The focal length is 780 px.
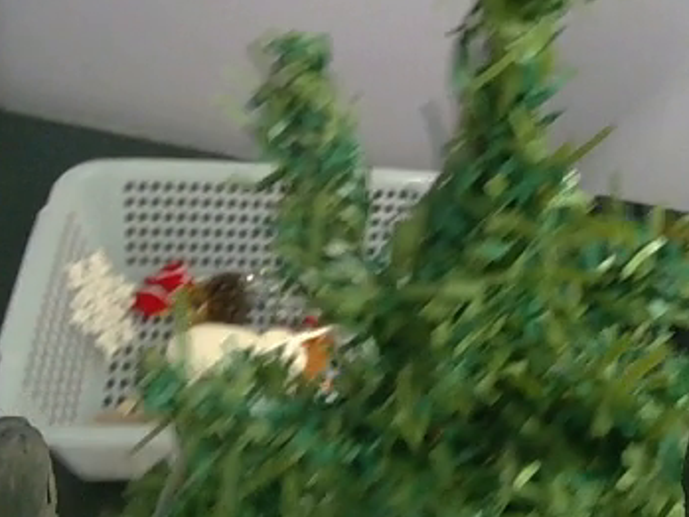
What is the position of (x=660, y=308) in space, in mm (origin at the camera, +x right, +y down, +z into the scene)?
(60, 9, 146)

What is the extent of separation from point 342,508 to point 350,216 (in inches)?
2.48

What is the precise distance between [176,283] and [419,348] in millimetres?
535

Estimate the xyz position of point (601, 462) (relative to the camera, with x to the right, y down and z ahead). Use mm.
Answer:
(50, 39, 151)

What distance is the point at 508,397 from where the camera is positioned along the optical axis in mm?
148

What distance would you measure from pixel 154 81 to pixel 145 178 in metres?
0.273

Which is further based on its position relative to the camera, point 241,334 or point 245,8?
point 245,8

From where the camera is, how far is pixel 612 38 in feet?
2.405

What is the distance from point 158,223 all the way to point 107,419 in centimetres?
16.7

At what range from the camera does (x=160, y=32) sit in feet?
2.703

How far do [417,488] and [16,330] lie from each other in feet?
1.338

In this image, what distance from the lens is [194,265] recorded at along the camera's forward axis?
679 mm

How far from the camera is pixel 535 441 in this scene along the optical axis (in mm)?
148

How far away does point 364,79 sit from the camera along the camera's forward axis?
814mm

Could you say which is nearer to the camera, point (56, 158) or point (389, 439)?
point (389, 439)

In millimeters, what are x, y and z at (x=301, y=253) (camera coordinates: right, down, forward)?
(-8, -1, 151)

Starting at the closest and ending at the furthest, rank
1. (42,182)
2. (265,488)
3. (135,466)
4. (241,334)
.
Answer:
(265,488), (135,466), (241,334), (42,182)

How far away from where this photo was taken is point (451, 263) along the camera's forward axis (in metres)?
0.136

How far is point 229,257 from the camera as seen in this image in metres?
0.681

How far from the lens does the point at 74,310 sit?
57.5 cm

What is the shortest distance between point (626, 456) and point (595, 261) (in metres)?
0.039

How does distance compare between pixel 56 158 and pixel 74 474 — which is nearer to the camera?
pixel 74 474

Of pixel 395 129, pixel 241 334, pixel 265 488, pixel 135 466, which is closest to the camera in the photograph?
pixel 265 488
